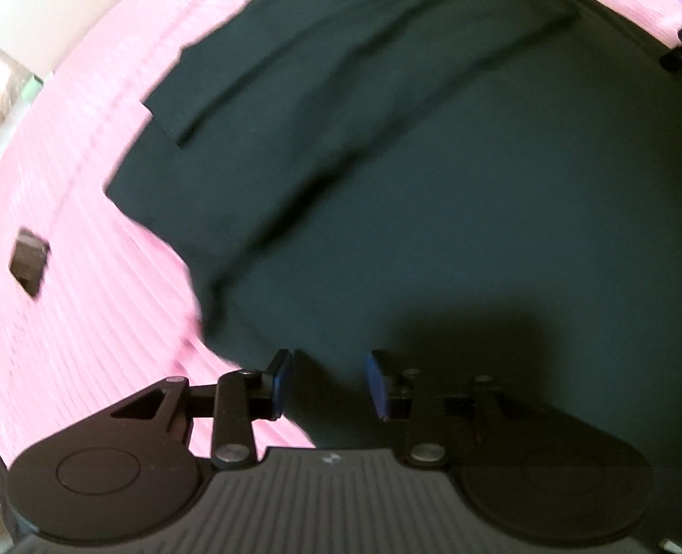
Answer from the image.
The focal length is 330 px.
Query: Between pixel (441, 197) and pixel (95, 275), which is at greater depth? Return JSON.
Result: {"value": "pixel (95, 275)"}
Query: Please compare pixel (110, 302) and pixel (283, 463) and say which is nearer to the camera. Return JSON.
Result: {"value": "pixel (283, 463)"}
Query: Compute the depth of pixel (466, 523) in camera coordinates. Measure in cm. Return JSON.
Result: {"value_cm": 4.5}
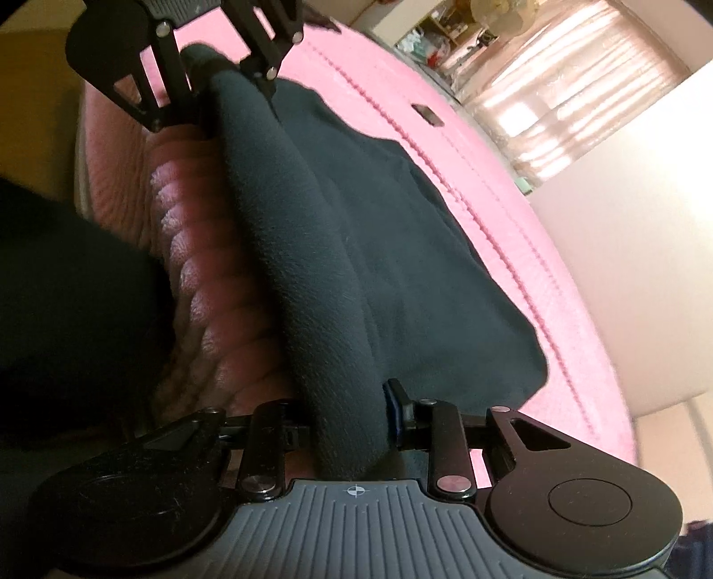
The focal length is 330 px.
Query: Between pixel (606, 466) and pixel (492, 136), which is at greater depth? Return JSON.
Result: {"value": "pixel (492, 136)"}
Query: Please compare pixel (502, 145) and pixel (624, 367) and say which is nearer to the camera. Return JSON.
Result: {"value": "pixel (624, 367)"}
Query: Compute the depth of pixel (492, 54) in camera coordinates. Measure in cm. Return JSON.
Result: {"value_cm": 171.2}
